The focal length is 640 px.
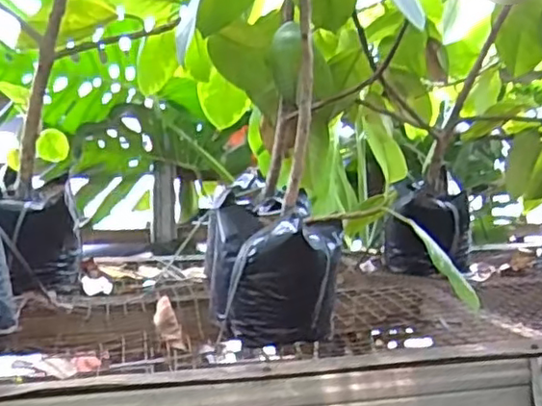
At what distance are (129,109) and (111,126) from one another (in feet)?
0.274

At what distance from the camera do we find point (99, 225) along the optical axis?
1.815 meters

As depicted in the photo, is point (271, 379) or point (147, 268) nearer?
point (271, 379)

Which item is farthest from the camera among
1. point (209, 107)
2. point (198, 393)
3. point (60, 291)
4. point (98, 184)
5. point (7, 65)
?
point (98, 184)

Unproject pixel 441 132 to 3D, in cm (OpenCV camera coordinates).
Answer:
(30.6, -12.7, 112.9)

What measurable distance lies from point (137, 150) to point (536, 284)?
3.640ft

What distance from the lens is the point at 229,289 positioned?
75.4 cm

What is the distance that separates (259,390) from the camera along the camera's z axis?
591mm

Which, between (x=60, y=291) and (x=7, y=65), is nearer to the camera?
(x=60, y=291)

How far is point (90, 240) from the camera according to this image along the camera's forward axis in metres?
1.783

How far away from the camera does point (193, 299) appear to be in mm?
890

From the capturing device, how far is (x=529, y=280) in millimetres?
1148

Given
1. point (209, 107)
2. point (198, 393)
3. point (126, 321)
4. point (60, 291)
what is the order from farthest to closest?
point (209, 107), point (60, 291), point (126, 321), point (198, 393)

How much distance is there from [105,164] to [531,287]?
45.67 inches

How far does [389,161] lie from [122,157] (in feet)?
4.000

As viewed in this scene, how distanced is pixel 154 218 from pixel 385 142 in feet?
4.111

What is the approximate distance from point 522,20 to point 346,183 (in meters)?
0.669

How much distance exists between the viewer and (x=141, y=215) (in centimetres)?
185.3

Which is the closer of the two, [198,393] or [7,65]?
[198,393]

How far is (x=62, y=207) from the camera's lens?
3.228ft

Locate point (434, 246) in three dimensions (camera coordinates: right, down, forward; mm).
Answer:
(171, 46, 658)

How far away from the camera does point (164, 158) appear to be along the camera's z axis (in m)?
1.796

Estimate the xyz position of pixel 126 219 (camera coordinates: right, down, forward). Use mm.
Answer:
(-416, 49, 1850)
